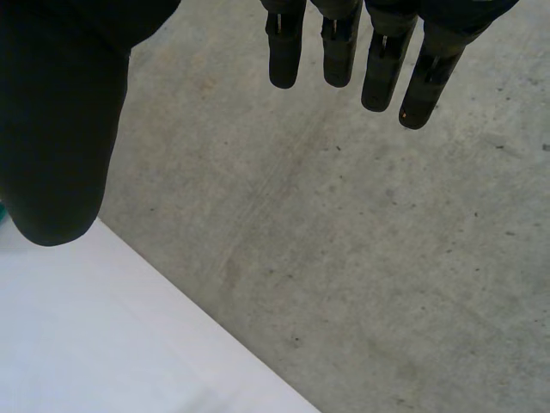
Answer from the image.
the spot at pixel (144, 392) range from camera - 410 mm
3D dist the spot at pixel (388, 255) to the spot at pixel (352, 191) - 132 mm
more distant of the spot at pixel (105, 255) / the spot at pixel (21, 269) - the spot at pixel (105, 255)
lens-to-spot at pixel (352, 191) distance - 637 mm
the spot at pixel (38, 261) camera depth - 521 mm
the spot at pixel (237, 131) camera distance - 723 mm
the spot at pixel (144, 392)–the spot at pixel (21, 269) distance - 254 mm
